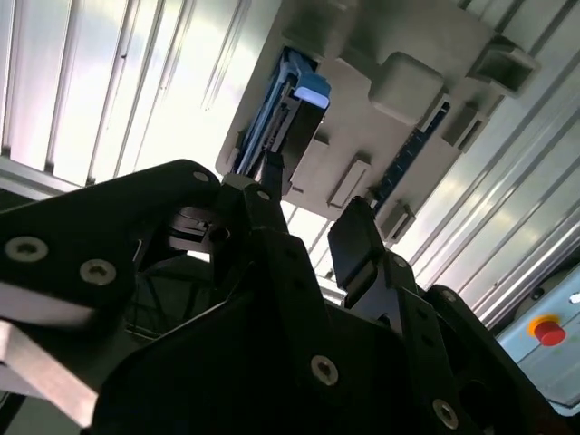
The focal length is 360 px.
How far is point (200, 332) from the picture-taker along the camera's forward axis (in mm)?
69

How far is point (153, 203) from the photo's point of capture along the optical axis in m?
0.087

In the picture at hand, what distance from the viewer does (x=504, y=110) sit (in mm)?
338

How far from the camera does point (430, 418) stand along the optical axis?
0.210ft

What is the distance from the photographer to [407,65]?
0.177 meters

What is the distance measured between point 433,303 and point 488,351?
0.81 inches

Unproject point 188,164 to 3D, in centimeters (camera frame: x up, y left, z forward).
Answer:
(1.5, 3.0, 10.8)

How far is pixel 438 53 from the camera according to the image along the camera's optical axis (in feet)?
0.999

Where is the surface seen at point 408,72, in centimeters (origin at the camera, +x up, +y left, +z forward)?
(7.1, -6.0, 17.8)

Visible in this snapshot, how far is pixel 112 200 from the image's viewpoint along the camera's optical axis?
8.2 centimetres

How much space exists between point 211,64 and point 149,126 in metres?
0.083

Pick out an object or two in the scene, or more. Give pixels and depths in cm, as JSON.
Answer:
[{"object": "red button", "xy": [548, 332], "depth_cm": 40.9}, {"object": "disk", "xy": [292, 114], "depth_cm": 17.8}]

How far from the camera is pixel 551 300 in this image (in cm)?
41.0

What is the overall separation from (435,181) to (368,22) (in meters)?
0.168

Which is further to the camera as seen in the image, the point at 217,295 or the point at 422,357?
the point at 217,295

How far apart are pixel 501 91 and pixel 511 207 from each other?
15.9cm

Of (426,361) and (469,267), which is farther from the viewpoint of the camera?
(469,267)

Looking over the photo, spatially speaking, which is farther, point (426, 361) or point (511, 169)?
point (511, 169)
